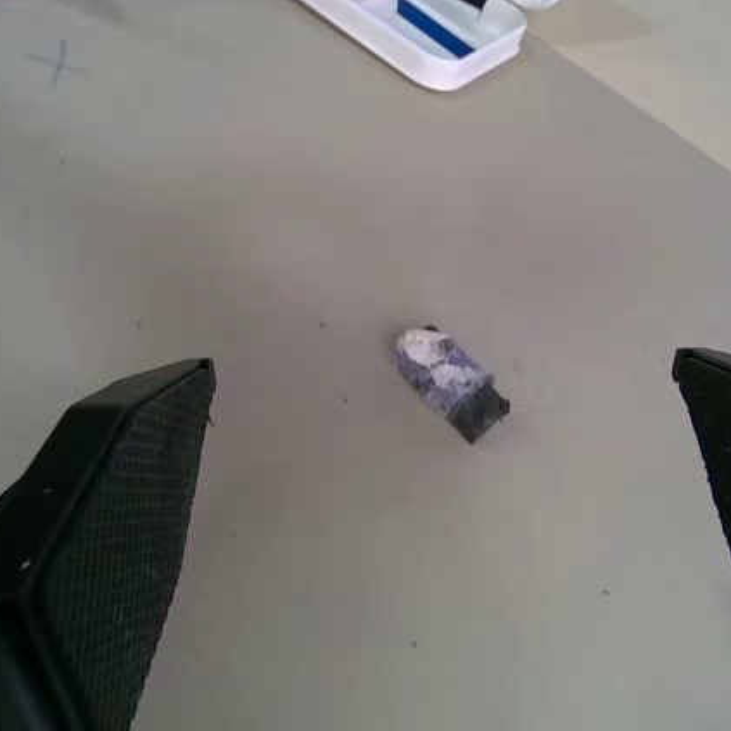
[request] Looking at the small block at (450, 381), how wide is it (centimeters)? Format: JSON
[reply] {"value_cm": 2.1}
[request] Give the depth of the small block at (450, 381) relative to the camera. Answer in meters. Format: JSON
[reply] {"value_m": 0.224}
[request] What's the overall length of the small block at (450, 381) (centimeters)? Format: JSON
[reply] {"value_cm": 4.2}
